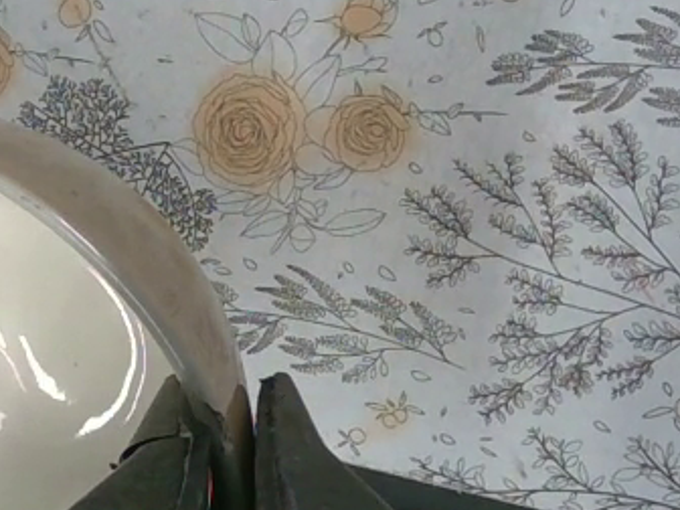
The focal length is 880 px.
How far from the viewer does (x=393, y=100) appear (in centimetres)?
30.0

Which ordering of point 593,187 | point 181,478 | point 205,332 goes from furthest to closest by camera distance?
point 593,187, point 205,332, point 181,478

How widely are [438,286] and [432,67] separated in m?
0.073

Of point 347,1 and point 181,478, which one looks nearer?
point 181,478

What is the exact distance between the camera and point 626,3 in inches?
11.46

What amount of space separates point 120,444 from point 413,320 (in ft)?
0.490

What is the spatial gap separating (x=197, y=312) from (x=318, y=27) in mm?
200

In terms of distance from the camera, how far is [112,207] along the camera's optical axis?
11.9 centimetres

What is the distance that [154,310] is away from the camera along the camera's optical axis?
0.359 ft

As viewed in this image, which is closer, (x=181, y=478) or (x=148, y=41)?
(x=181, y=478)

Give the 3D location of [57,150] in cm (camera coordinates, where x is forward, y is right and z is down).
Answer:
(12.5, -4.1, -1.5)

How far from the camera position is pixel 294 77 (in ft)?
0.995

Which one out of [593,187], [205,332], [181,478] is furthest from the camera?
[593,187]

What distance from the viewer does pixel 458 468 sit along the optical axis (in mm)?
304

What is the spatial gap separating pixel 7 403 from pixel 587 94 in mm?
207

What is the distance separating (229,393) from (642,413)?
0.213m

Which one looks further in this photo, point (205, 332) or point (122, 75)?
point (122, 75)

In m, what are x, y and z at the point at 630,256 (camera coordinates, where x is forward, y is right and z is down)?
(0.295, 0.092, 0.001)

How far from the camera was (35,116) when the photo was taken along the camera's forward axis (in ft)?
1.030

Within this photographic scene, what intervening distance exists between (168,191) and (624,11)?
16.1cm

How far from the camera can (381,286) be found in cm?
30.4

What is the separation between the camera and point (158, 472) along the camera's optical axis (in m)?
0.096

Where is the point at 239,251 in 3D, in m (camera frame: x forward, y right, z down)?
(0.308, -0.036, -0.001)
